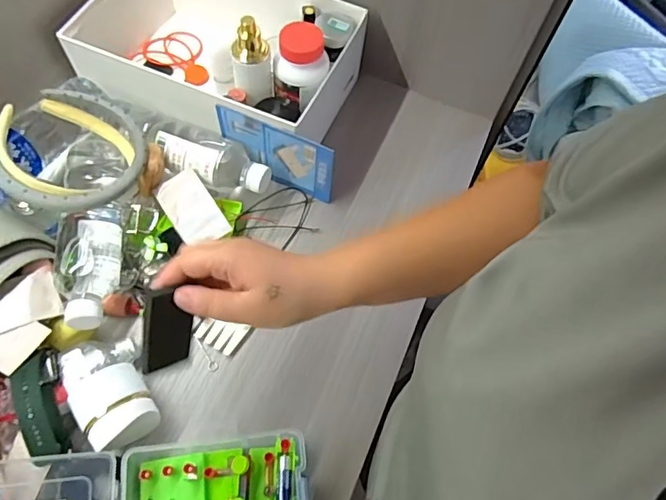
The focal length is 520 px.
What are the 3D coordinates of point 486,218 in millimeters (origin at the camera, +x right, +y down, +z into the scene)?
(116, -23, 390)

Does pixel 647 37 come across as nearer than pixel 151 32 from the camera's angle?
No

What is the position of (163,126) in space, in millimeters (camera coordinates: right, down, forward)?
(-191, -140, 587)

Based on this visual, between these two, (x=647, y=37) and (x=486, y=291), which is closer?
(x=486, y=291)

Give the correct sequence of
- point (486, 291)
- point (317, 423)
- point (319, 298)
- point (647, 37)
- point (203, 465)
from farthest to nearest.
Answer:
1. point (647, 37)
2. point (317, 423)
3. point (203, 465)
4. point (319, 298)
5. point (486, 291)

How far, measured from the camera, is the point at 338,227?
0.617 m

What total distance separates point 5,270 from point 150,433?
205 mm

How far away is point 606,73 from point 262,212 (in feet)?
1.738

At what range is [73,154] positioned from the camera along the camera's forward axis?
0.586m

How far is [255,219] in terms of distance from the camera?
1.948 feet

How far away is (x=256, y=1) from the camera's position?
0.705 meters

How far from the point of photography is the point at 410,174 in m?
0.667

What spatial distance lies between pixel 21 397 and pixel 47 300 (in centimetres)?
9.0

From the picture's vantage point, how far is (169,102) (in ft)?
1.968

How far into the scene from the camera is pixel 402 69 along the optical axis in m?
0.699

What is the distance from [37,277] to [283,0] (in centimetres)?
44.9

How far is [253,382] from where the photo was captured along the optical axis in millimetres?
532

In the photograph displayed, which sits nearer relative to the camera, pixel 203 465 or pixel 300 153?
pixel 203 465

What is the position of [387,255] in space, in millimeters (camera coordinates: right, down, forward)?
(41, 4, 390)

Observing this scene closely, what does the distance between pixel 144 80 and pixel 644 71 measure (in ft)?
2.302

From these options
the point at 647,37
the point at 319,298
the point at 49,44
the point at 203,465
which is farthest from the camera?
the point at 647,37

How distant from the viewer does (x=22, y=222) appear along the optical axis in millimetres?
530

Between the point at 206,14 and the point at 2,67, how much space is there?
295 mm
